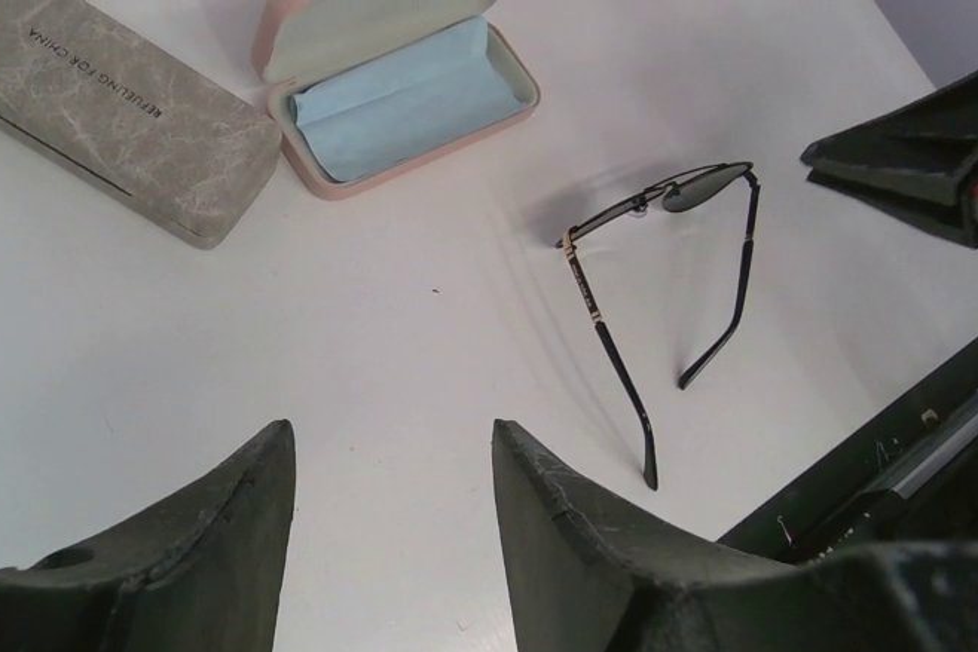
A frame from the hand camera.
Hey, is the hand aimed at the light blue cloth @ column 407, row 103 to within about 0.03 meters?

no

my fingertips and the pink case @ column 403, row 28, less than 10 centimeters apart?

no

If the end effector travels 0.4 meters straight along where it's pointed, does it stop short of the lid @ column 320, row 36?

no

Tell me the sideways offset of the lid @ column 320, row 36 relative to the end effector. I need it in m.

left by 0.036 meters

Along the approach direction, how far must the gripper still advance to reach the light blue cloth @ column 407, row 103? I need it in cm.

26.7 centimeters

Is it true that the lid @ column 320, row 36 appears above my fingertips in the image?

yes

